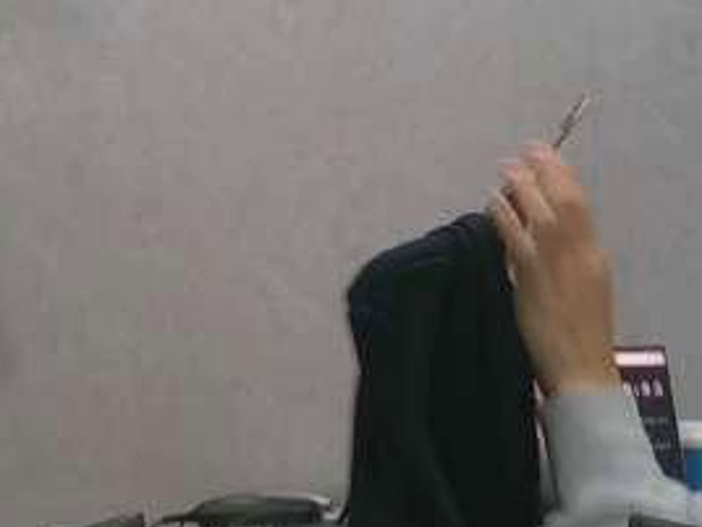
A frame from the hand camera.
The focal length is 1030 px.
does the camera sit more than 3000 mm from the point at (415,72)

No.

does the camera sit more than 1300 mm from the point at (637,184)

Yes.

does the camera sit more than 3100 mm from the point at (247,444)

No.

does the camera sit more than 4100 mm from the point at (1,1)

No.

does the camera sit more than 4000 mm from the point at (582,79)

No.

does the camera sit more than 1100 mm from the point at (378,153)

Yes.

